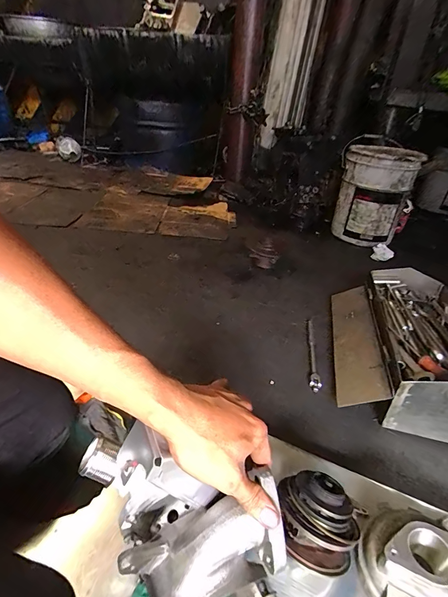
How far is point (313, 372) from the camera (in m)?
0.801
